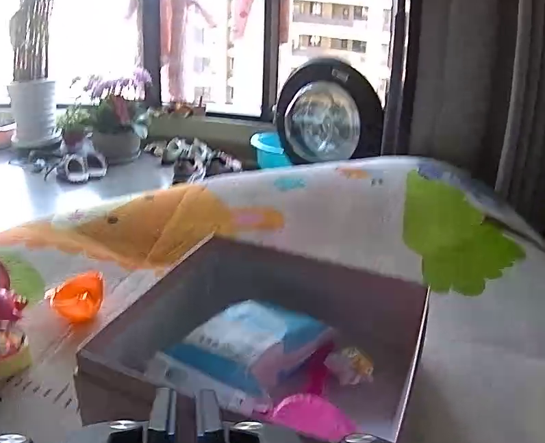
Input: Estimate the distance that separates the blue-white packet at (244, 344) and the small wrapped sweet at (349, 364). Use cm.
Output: 8.5
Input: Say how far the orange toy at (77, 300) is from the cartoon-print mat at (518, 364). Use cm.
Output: 39.4
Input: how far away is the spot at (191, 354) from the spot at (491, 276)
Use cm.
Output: 33.3
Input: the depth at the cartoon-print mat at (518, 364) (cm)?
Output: 39.8
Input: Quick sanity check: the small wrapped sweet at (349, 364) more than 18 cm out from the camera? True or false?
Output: True.
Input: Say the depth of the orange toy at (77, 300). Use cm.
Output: 42.1
